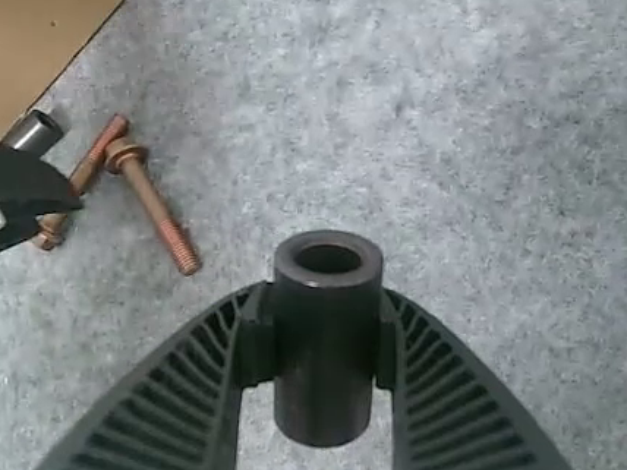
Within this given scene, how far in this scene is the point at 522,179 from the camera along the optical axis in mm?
259

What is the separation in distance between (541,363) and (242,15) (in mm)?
215

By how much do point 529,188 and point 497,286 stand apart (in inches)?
1.63

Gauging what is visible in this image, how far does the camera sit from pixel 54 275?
336mm

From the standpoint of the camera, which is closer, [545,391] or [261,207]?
[545,391]

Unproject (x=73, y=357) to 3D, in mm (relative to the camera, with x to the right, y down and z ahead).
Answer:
(-111, 57, 321)

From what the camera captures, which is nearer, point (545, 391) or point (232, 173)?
point (545, 391)

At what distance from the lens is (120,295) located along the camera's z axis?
1.046 ft

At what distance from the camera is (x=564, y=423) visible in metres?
0.235

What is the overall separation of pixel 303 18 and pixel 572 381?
0.658 feet

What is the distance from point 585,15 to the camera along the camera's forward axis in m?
0.262

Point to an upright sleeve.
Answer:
(327, 394)

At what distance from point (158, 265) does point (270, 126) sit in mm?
83

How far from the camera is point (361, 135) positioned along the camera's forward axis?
0.289 metres

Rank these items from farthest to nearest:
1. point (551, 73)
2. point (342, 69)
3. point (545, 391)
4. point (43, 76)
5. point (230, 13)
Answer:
point (43, 76), point (230, 13), point (342, 69), point (551, 73), point (545, 391)

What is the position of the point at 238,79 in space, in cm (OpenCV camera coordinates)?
(-3.7, -7.5, 32.0)

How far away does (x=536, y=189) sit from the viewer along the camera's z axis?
0.839 ft

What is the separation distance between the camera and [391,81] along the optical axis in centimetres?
28.9
